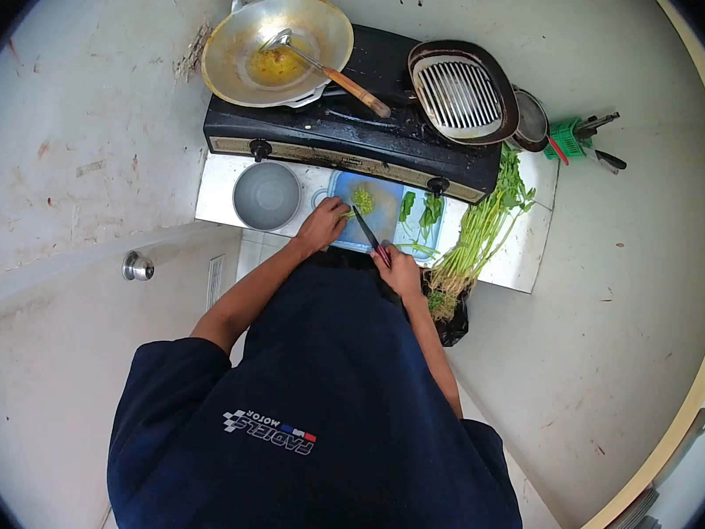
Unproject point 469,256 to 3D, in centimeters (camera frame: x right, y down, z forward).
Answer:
(33.5, -2.4, 72.9)

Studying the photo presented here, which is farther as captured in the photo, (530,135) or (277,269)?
(530,135)

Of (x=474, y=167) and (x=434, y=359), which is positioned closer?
(x=434, y=359)

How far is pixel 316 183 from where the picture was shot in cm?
66.2

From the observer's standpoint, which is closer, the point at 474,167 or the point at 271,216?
the point at 474,167

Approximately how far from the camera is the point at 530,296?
31.84 inches

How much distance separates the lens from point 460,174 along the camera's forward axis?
57.9 cm

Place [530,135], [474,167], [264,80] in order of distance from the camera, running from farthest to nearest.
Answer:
[530,135], [474,167], [264,80]

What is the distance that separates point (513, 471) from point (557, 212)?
2.800 ft

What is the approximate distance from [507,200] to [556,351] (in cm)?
49.1

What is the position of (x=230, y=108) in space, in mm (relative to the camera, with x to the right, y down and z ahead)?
(-267, -343, 479)

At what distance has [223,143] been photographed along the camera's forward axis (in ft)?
1.768

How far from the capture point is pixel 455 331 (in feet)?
3.862

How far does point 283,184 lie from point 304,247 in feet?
0.633

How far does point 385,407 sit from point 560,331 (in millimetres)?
709

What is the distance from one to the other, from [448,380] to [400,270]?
251mm

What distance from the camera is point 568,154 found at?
60.6cm

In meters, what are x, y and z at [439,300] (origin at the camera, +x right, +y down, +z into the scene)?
(0.402, 0.164, 1.208)

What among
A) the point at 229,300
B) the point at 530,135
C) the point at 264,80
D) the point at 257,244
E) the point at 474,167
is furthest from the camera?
the point at 257,244

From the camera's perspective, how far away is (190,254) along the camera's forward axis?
0.849m

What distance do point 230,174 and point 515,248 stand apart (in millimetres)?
869

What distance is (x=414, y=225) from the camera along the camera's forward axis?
0.703m

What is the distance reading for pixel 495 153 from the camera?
571 mm
